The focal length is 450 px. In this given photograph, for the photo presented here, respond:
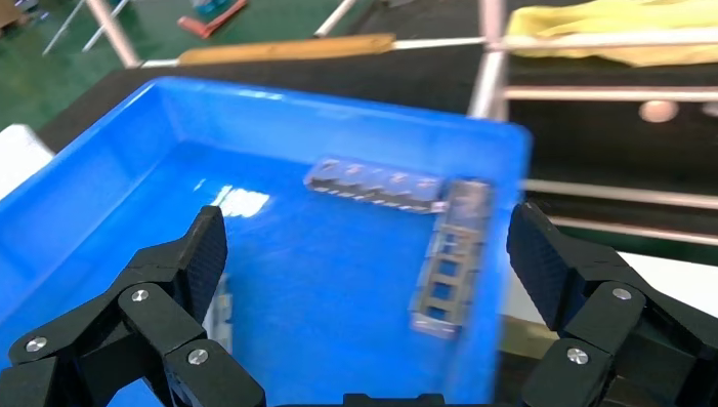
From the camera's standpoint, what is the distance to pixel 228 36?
3.076m

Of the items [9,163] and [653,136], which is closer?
[9,163]

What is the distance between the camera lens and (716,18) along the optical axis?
823 millimetres

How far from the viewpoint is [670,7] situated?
34.24 inches

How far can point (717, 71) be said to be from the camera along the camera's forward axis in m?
0.819

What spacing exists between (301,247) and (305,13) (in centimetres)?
323.9

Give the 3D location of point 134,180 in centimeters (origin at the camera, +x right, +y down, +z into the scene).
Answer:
(-22.6, -2.3, 43.7)

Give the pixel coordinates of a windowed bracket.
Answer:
(447,263)

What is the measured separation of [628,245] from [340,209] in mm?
980

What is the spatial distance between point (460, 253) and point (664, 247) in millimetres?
992

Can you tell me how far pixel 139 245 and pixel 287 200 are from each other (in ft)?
0.447

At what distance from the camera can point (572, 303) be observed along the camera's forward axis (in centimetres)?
12.2

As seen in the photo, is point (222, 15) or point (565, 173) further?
point (222, 15)

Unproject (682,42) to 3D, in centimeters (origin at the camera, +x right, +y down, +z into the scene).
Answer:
(56.7, -28.3, 79.6)

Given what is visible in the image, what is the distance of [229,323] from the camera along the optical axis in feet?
1.085

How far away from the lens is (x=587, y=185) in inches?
45.96

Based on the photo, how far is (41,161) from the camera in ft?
1.533

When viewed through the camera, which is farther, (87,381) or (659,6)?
(659,6)
